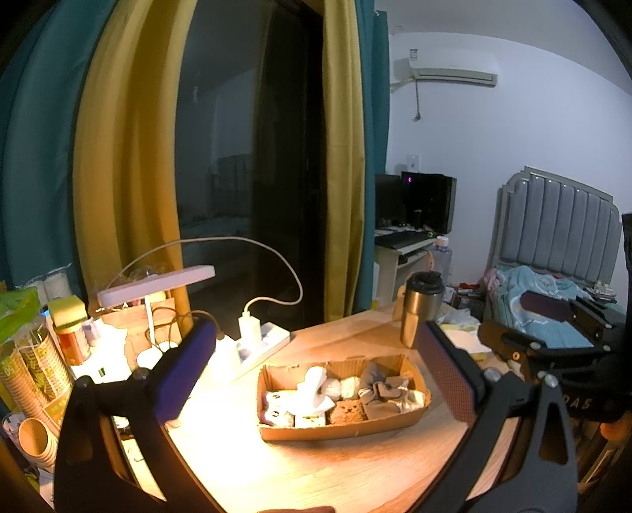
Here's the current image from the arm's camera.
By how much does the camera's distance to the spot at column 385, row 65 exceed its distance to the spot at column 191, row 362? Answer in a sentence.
The offset in depth of the spot at column 385, row 65 relative to the spot at column 191, row 362 is 46.6 inches.
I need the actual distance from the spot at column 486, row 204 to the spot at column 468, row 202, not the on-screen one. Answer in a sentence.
Going straight from the spot at column 486, row 204 to the spot at column 468, row 202 covers 6.8 inches.
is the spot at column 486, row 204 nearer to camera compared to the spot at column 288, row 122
no
